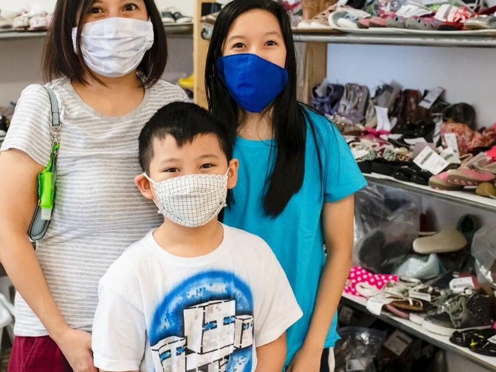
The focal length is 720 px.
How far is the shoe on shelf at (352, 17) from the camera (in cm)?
288.5
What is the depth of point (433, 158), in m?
2.686
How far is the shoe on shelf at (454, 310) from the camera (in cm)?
256.1
